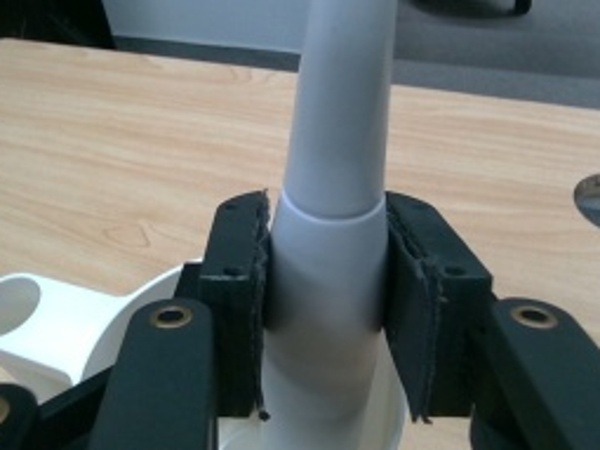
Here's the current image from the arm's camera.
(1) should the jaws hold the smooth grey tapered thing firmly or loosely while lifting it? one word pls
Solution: Firmly
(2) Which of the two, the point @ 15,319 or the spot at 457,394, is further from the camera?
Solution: point @ 15,319
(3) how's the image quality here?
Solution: Slightly soft and grainy, but usable
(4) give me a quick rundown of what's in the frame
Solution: A black two-jaw gripper is closed around a smooth grey tapered object standing upright. Below it is a white rounded piece with a hole in its side extension, on a light wood-grain tabletop. Grey floor is visible past the table edge.
